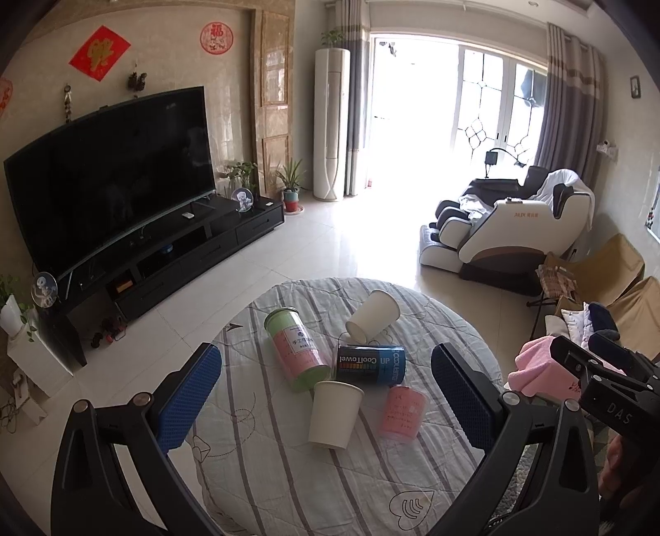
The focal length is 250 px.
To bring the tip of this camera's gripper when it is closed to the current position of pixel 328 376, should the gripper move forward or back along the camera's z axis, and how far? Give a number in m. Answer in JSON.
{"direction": "forward", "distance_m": 0.231}

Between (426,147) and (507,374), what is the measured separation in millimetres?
2591

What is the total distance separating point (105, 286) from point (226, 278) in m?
0.858

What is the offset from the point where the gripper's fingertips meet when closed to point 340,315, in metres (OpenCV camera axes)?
(0.034, 0.053, 0.374)

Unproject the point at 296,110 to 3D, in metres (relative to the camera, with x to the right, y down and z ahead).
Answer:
(-0.287, -1.659, 2.229)

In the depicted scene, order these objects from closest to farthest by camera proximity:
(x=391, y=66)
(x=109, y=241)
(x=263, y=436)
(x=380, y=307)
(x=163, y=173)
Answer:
(x=263, y=436)
(x=380, y=307)
(x=109, y=241)
(x=163, y=173)
(x=391, y=66)

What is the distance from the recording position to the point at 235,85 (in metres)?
1.586

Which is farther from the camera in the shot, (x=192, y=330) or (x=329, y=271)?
(x=329, y=271)

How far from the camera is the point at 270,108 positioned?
189.1 cm

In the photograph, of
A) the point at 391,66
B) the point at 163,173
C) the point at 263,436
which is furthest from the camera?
the point at 391,66

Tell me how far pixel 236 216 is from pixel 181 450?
1.644 metres

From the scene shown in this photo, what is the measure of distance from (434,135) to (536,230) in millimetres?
1812

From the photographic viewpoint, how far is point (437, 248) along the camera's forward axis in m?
1.714

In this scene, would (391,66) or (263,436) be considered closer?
(263,436)

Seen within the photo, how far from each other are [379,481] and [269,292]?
0.435 m

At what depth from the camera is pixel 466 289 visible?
1.646 meters

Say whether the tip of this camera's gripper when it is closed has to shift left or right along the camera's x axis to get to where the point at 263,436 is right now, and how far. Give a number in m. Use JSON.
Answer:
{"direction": "left", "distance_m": 0.087}

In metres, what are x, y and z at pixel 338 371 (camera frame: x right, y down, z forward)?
(0.021, 0.147, 0.354)

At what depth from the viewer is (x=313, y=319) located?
492 millimetres

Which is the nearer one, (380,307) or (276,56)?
(380,307)

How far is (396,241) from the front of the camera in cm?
212.2

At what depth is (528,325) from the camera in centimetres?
134.3

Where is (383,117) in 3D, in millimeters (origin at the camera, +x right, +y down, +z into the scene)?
(747, -1948, 2727)

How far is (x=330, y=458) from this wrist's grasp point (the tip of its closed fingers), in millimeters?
272

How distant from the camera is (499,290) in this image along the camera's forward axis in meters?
1.636

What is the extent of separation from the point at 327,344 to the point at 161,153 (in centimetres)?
159.2

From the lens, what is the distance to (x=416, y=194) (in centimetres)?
297.6
